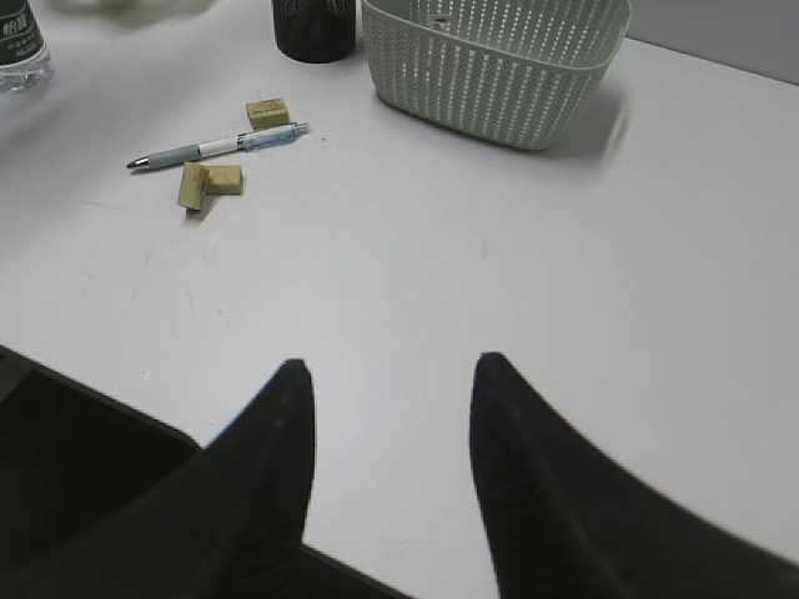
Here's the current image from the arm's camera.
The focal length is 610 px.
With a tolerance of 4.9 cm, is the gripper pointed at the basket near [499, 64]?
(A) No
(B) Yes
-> A
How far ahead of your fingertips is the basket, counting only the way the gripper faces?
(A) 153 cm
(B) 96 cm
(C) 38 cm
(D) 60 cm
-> C
